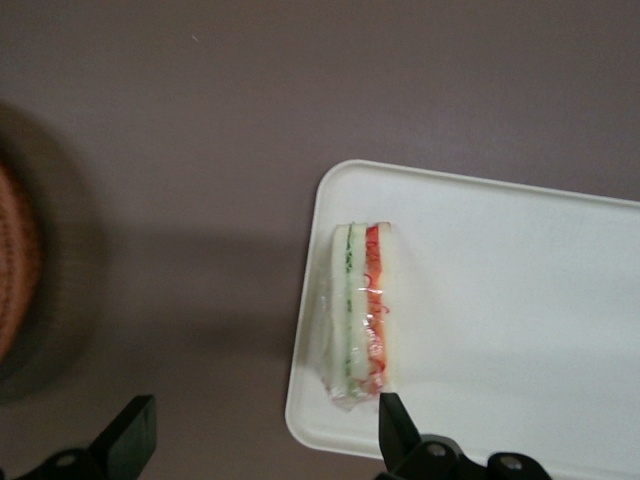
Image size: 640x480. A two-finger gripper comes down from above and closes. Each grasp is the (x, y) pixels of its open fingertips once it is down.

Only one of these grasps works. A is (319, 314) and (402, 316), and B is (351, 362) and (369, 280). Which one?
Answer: A

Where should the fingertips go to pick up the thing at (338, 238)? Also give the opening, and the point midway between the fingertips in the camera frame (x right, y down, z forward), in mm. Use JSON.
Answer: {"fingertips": [[317, 319], [403, 324]], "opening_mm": 65, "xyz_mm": [29, 58, 294]}

